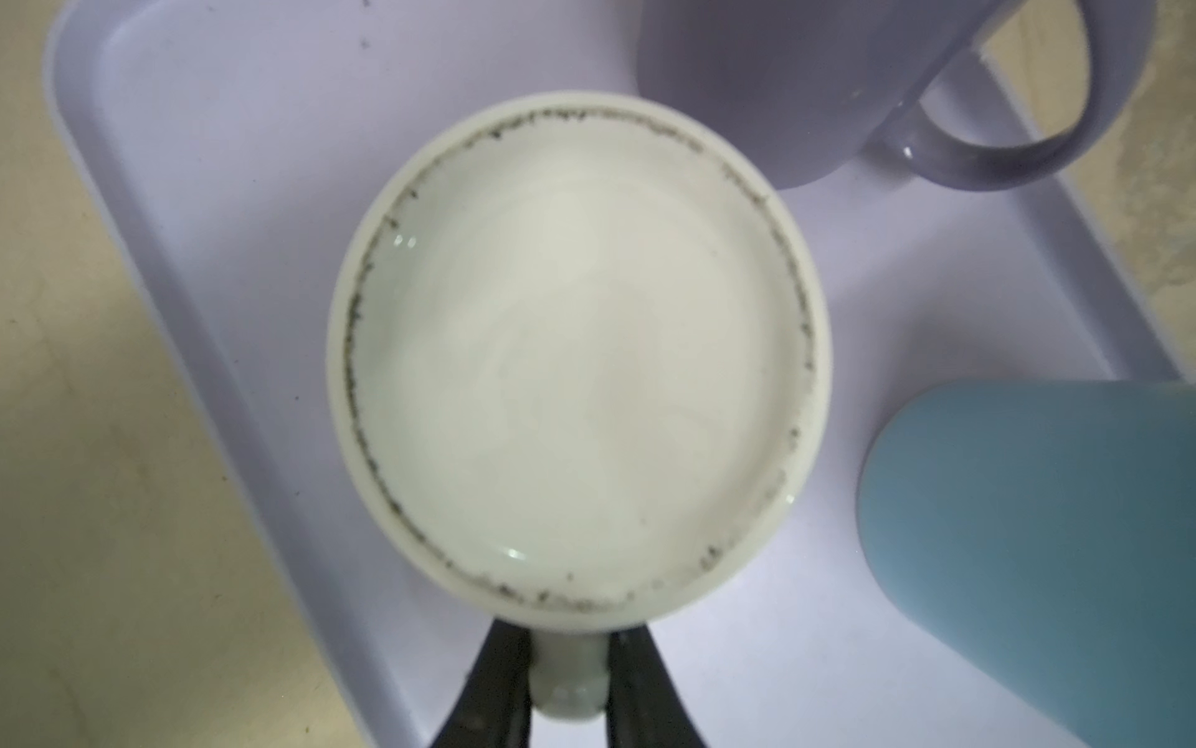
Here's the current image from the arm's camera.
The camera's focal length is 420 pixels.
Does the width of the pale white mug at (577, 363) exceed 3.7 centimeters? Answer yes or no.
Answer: Yes
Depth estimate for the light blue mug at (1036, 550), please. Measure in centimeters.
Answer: Depth: 8.8 centimeters.
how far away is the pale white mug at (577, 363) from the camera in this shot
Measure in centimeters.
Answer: 6.5 centimeters or so.
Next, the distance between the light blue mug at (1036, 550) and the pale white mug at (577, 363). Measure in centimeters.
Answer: I get 10.6 centimeters.
